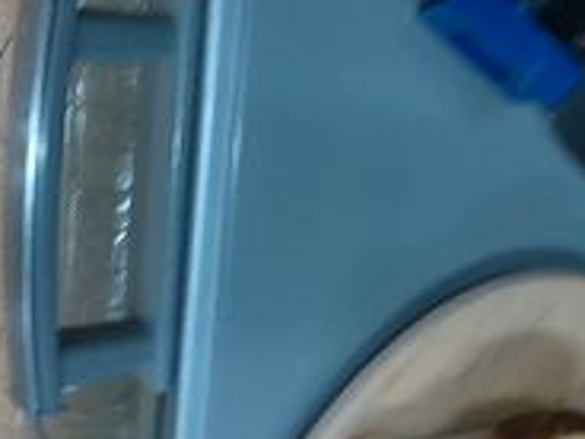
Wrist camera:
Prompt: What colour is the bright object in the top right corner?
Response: Blue

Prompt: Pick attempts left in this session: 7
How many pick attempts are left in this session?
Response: 7 pick attempts

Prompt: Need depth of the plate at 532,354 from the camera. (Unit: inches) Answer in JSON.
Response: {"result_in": 12.8}

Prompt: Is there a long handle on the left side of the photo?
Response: Yes, there is.

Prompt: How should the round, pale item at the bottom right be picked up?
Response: Grip it by its rim and keep it level so anything on it stays in place.

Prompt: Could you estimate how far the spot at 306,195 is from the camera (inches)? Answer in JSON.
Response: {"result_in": 11.9}

